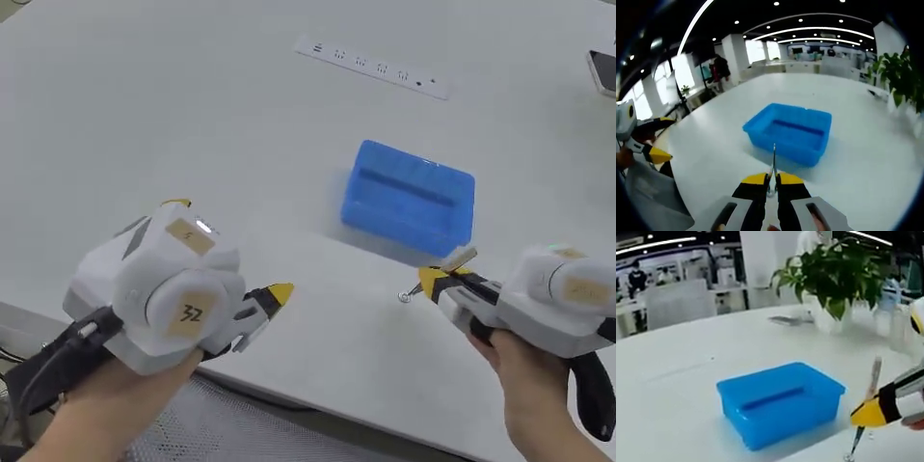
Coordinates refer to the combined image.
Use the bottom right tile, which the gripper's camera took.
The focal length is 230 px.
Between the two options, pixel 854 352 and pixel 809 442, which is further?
pixel 854 352

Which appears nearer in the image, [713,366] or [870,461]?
[870,461]

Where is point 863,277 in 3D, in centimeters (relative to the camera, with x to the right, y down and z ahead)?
(30.5, -22.4, 67.9)

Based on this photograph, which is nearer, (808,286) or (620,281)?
(808,286)

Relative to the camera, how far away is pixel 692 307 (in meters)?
1.630

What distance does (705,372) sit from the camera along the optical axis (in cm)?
52.6

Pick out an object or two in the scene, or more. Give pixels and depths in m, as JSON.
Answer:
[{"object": "potted plant", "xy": [834, 274], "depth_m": 0.665}, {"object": "container", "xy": [779, 400], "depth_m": 0.398}]

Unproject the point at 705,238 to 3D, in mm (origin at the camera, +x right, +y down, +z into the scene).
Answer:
(-1286, -2555, 4846)

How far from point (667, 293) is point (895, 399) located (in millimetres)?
1628

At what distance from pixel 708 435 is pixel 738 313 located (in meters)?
0.917

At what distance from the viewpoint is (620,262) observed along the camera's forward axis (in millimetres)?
4142

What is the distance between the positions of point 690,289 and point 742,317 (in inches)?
30.03

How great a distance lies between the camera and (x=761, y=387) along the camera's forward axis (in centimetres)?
39.0

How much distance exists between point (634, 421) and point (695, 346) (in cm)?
38.9

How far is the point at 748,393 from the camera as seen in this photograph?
37.9 centimetres

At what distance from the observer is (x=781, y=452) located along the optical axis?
0.284 m

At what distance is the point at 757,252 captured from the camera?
3.225 m

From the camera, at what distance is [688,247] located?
476.3 cm
